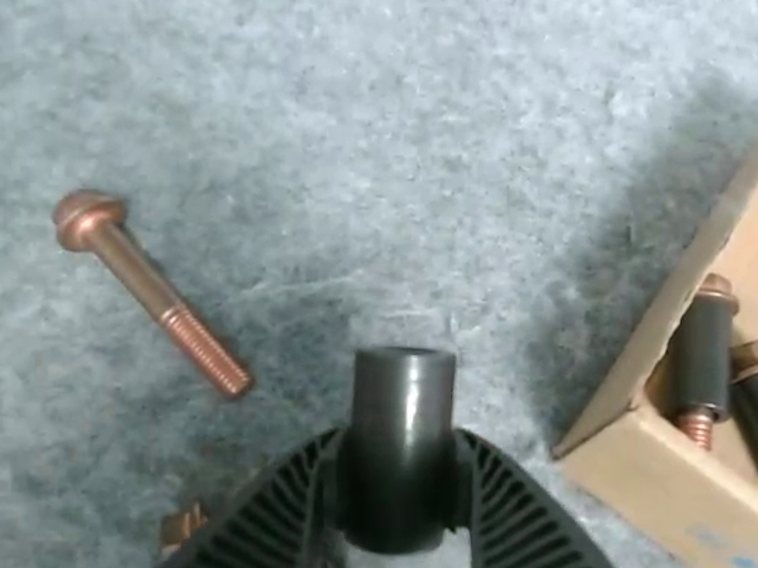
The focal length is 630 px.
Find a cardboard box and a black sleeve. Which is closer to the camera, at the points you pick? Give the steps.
Cardboard box: at (713, 513), depth ≈ 13.9 cm
Black sleeve: at (402, 424), depth ≈ 11.5 cm
Comparison: 11.5 < 13.9
Answer: black sleeve
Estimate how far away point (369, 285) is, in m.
0.19
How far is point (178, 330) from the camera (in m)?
0.17
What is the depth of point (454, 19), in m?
0.24
